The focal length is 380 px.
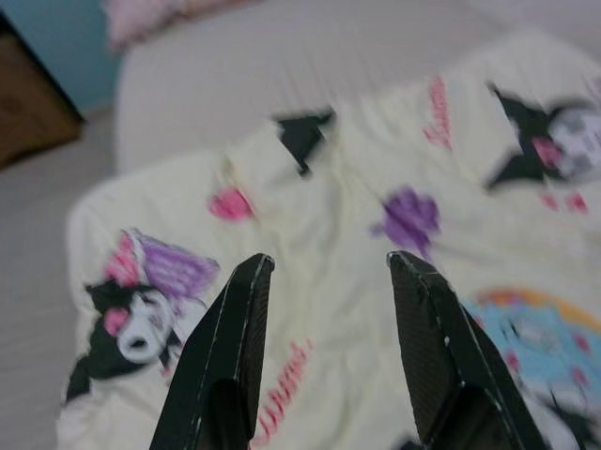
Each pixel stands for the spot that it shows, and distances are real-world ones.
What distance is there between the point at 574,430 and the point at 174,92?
0.95 meters

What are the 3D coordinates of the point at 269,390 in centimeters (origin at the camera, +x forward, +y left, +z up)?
(43.9, 3.9, -18.6)

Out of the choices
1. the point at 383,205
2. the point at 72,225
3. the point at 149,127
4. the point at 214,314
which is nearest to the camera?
the point at 214,314

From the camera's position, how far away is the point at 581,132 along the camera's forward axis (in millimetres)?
556

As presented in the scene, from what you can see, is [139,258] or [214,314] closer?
[214,314]

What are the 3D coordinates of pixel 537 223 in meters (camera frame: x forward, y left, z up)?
(0.492, -0.299, 0.006)

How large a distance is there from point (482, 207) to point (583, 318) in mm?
173

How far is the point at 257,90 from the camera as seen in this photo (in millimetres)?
872

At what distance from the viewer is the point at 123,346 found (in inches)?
19.43

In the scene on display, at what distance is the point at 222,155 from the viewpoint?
645 mm

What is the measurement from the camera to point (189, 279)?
532 millimetres

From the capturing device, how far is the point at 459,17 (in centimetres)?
87.6

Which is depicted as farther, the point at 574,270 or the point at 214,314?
the point at 574,270

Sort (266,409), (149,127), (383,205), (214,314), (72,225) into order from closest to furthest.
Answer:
(214,314)
(266,409)
(383,205)
(72,225)
(149,127)

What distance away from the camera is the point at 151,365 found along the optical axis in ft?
1.57

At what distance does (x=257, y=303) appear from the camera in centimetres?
8.8

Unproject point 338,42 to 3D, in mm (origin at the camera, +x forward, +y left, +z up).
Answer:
(928, -83, 451)

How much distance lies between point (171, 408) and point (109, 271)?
1.861 feet

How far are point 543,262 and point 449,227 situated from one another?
0.380 feet

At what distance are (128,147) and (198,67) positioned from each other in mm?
298

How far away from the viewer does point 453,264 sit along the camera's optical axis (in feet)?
1.58

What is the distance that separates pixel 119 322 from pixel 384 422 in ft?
1.17
